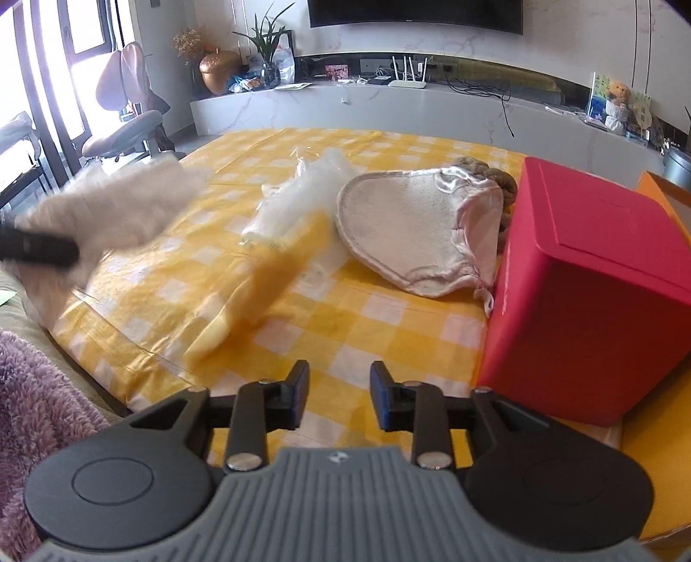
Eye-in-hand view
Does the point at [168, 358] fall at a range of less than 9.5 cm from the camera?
no
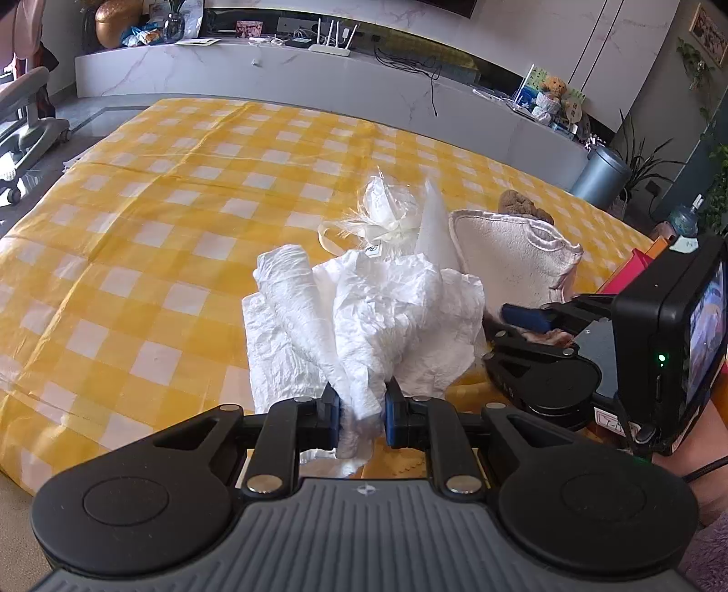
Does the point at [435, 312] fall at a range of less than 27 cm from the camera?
yes
